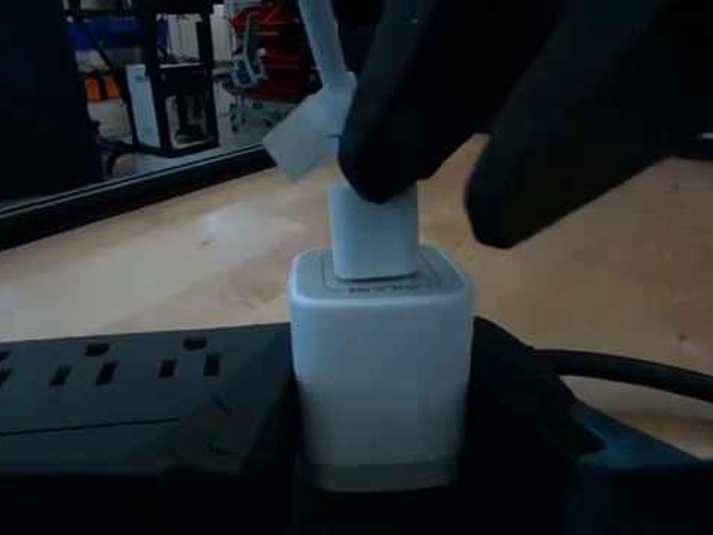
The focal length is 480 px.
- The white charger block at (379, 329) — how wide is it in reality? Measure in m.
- 0.031 m.
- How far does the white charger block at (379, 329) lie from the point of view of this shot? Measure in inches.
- 3.2 in.
